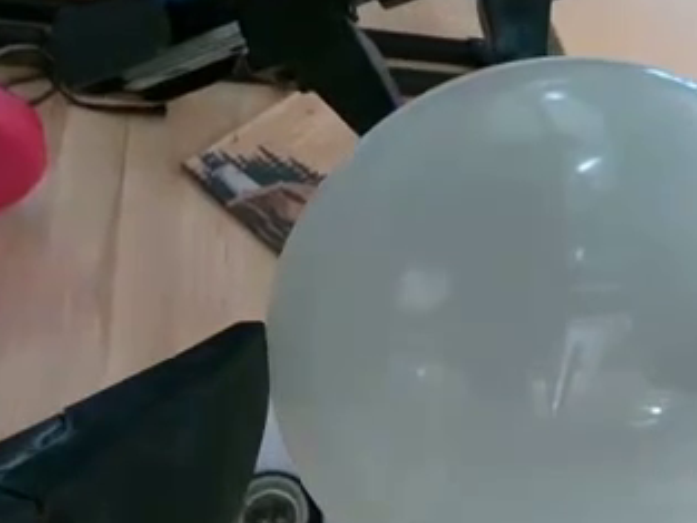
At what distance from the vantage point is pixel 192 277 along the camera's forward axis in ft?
1.744

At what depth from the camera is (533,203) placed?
0.350ft

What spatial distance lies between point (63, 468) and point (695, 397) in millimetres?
84

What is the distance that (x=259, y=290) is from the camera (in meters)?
0.534

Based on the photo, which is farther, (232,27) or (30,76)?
(30,76)

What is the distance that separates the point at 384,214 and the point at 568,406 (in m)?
0.041

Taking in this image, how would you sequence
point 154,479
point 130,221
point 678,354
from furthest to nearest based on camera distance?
point 130,221 > point 678,354 > point 154,479

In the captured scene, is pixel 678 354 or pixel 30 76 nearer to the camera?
pixel 678 354

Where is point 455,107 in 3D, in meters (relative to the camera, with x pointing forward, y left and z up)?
(0.113, -0.017, 0.024)

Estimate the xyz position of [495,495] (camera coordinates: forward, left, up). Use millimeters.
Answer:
(112, -23, -37)

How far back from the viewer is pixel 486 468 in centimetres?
11.2

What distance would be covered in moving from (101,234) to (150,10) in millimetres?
392

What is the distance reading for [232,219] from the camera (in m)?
0.562

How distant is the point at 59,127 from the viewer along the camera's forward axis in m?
0.583

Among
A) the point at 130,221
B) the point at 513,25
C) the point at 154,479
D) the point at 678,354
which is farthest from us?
the point at 130,221

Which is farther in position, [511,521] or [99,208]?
[99,208]

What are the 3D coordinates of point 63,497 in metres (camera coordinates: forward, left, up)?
(0.067, 0.024, -0.020)

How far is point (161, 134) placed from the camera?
595mm

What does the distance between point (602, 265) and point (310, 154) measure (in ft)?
1.676

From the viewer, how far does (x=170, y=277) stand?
0.529 metres

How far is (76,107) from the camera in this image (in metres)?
0.597

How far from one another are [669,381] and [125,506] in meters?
0.075

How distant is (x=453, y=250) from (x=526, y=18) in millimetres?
85
